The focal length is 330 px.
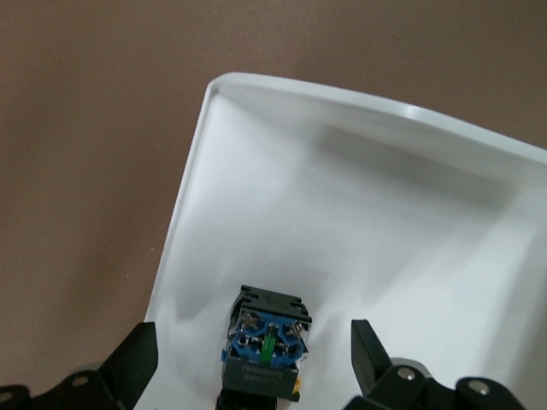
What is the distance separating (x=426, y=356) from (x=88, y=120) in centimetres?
30.7

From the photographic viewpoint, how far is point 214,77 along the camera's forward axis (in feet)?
0.936

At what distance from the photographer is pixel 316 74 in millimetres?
295

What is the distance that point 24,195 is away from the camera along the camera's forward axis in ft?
0.932

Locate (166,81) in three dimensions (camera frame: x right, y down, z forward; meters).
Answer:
(-0.094, -0.107, 0.282)

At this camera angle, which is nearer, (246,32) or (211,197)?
(211,197)

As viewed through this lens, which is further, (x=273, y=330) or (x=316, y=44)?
(x=316, y=44)

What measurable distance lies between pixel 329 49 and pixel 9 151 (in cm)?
28.9

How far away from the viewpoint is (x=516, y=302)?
0.189 meters

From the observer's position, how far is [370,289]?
18.1 cm

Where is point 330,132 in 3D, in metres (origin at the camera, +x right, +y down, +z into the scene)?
(0.026, -0.036, 0.160)

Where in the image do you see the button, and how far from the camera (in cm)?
(264,342), 15.0 cm

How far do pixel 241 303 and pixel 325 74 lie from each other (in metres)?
0.223

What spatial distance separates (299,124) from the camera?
0.157m

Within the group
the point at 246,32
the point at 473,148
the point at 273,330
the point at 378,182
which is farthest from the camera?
the point at 246,32

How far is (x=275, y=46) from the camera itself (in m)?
0.287

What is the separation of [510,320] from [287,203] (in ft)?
0.487

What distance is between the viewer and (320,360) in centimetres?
18.3

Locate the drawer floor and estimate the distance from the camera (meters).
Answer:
(360,231), 0.176 meters
